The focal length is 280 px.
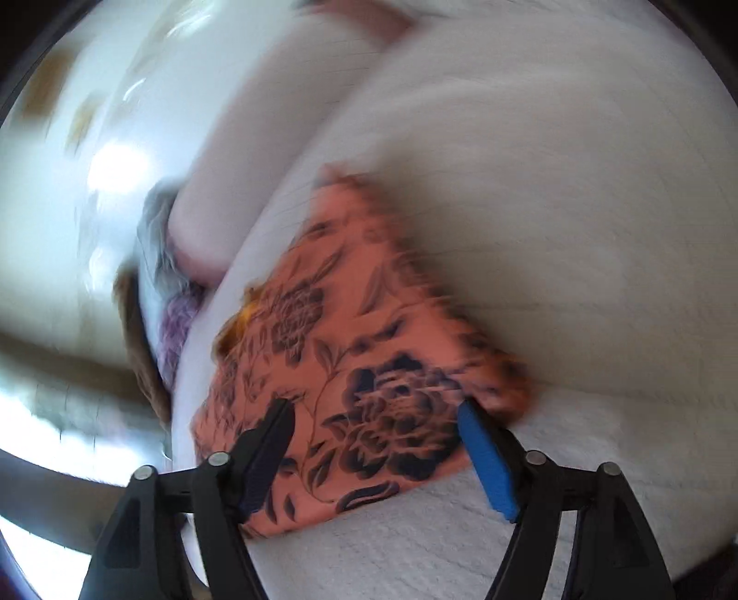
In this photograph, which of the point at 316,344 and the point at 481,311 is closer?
the point at 481,311

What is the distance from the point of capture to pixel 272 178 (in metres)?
0.548

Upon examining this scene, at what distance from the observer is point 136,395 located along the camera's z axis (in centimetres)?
98.8

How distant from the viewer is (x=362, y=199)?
21.4cm

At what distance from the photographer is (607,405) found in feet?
0.265

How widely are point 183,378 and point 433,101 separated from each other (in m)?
0.932

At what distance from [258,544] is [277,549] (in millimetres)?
52

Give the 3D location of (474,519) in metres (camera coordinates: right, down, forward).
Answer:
(0.050, 0.098, 0.108)

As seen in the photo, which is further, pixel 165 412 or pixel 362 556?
pixel 165 412

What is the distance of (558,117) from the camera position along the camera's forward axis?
120 mm

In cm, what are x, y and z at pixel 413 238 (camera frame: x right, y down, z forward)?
(2.9, -5.7, 19.3)

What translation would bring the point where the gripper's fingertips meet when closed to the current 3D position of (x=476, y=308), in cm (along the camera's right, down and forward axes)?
(5.4, -4.2, 1.4)

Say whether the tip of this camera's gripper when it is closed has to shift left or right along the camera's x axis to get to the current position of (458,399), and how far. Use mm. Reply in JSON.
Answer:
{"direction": "right", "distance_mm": 37}

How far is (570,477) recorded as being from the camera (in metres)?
0.061

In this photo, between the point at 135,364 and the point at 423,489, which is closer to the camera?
the point at 423,489

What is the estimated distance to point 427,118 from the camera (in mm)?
224

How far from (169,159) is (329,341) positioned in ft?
3.080

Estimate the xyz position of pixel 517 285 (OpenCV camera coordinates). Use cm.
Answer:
(7.2, -1.7, 12.8)

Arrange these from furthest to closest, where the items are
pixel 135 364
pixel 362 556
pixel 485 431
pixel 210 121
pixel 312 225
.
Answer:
pixel 135 364 → pixel 210 121 → pixel 312 225 → pixel 362 556 → pixel 485 431

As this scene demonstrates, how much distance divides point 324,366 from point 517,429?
127 millimetres

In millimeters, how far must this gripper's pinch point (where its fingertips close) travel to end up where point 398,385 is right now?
20

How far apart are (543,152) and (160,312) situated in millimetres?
963

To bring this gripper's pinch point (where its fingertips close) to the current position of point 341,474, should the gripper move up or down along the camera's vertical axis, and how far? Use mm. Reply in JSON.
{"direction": "down", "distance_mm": 58}

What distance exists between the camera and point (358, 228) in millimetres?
207

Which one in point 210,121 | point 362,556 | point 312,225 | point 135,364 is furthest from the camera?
point 135,364

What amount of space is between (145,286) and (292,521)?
3.067ft

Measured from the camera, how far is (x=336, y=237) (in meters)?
0.221
